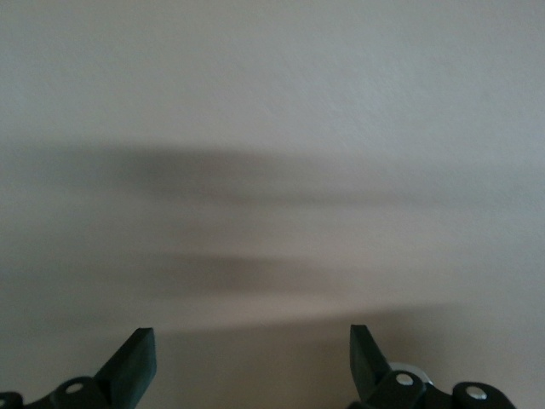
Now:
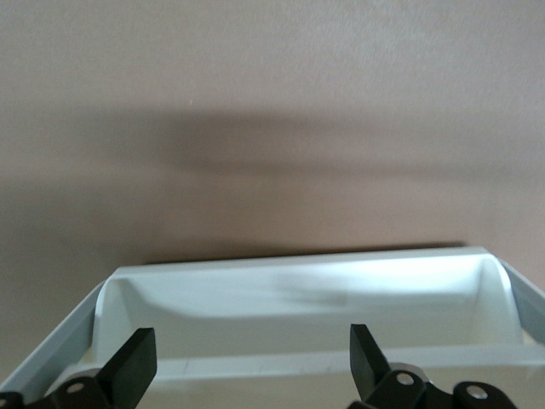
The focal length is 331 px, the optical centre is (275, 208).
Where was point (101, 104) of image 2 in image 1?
[193, 325]
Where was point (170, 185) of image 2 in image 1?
[240, 376]
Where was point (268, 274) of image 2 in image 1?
out of view
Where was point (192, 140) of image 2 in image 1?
[259, 346]
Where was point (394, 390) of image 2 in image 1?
on the gripper
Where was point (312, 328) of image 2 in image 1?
out of view
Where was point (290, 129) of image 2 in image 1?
[332, 336]
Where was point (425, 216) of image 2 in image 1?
hidden
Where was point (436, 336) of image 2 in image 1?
out of view
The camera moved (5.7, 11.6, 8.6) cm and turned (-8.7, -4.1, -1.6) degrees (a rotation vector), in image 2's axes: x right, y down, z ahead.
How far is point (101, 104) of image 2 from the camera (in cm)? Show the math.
Same point in image 1: (193, 325)
Lens distortion: small
With the camera's turn undone = (193, 325) rotated by (8.7, 4.1, 1.6) degrees = (218, 268)
Disparity in y = 268 - 104 = 164 px
Pixels from centre = 268 - 208 = 60 px
Depth = (focal length * move down - pixels from centre * move ahead) / disparity = (331 * 11.6 - 60 * 8.6) / 164 = (3839.6 - 516) / 164 = 3323.6 / 164 = 20.3 cm
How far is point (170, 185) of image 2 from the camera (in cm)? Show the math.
Same point in image 1: (240, 376)
Lens distortion: small
With the camera's turn undone = (240, 376) rotated by (8.7, 4.1, 1.6) degrees = (262, 316)
Disparity in y = 316 - 185 = 131 px
Pixels from centre = 316 - 208 = 108 px
Depth = (focal length * move down - pixels from centre * move ahead) / disparity = (331 * 11.6 - 108 * 8.6) / 131 = (3839.6 - 928.8) / 131 = 2910.8 / 131 = 22.2 cm
